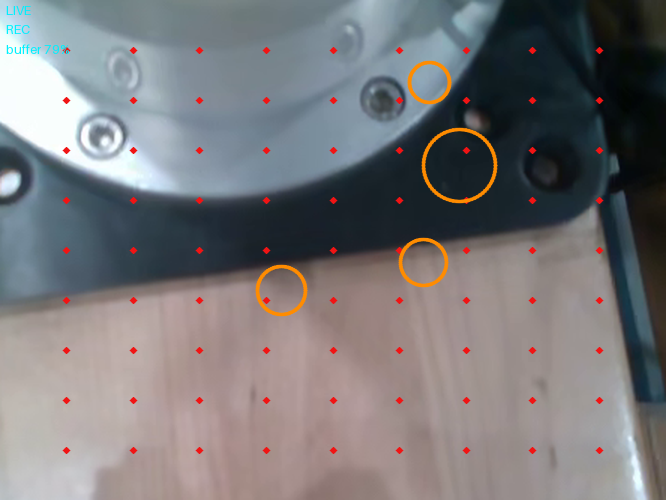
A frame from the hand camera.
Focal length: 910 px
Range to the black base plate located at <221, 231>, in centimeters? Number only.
18.5
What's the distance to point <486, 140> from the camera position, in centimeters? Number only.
19.3
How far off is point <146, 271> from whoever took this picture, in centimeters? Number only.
18.3
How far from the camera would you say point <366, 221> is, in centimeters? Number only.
18.8
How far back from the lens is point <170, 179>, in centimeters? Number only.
17.4
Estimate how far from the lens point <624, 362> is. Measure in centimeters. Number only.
19.2
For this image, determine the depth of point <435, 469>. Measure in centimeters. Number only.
18.5
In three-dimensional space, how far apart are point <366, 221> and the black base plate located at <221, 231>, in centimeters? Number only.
3.0
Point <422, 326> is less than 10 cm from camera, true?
No
